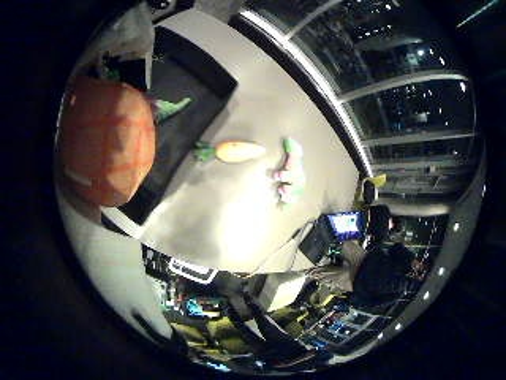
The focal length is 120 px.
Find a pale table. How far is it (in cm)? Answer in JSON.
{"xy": [261, 214], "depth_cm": 44.2}
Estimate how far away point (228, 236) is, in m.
0.364
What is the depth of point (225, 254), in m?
0.348
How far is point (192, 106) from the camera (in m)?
0.317
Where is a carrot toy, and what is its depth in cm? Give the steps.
Pixel: (237, 152)
Opposite edges: (229, 141), (229, 162)
Apparent size = 162 − 141 = 21 px
Actual size ≈ 6.2 cm
Distance from the camera = focal length × actual size ÷ apparent size = 120 × 6.2 ÷ 21 = 35.4 cm
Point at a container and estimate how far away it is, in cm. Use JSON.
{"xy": [182, 87], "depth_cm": 29.4}
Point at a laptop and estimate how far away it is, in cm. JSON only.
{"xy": [340, 225], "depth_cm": 61.9}
